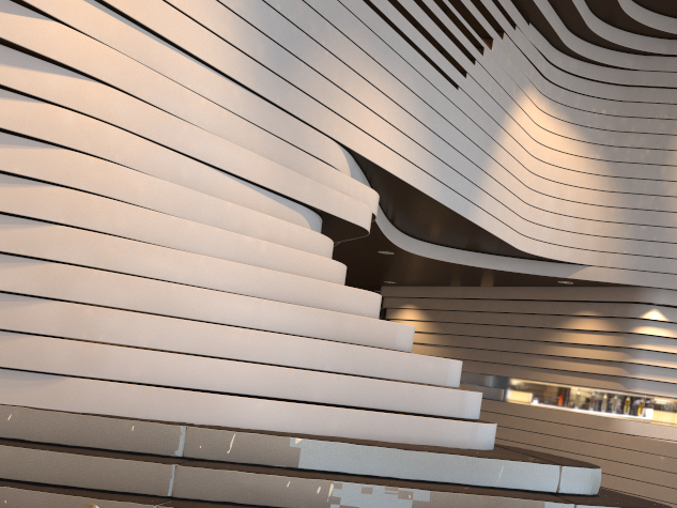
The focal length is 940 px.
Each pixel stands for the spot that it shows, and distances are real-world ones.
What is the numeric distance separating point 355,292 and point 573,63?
6.68 metres

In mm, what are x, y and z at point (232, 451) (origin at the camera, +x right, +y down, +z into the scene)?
(-537, 1000, 4693)

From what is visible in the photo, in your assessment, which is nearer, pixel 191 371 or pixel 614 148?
pixel 191 371

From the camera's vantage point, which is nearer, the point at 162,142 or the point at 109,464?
the point at 109,464

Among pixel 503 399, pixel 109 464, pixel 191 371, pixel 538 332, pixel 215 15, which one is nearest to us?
pixel 109 464

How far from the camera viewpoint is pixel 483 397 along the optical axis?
14.0 m

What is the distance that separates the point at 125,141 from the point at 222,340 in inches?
44.3

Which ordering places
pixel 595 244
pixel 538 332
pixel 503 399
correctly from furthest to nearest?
pixel 503 399, pixel 538 332, pixel 595 244

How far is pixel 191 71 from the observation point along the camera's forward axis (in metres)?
5.36

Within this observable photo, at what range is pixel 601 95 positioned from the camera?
460 inches

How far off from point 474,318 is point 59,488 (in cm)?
1026

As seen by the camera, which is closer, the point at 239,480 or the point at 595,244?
the point at 239,480

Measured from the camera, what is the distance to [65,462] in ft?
14.3

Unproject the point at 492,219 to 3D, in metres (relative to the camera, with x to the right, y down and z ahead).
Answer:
(1.61, -0.34, 10.06)

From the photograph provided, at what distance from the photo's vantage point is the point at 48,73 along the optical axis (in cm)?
448

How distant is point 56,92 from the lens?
14.8 ft

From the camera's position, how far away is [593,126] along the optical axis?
11.6 meters

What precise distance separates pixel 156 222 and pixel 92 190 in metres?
0.42

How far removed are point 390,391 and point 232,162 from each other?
1.64 metres

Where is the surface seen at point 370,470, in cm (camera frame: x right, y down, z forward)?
(17, 114, 492)

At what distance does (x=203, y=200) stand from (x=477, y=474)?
2156mm

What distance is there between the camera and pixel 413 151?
26.5 ft

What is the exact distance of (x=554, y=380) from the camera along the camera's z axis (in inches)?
503
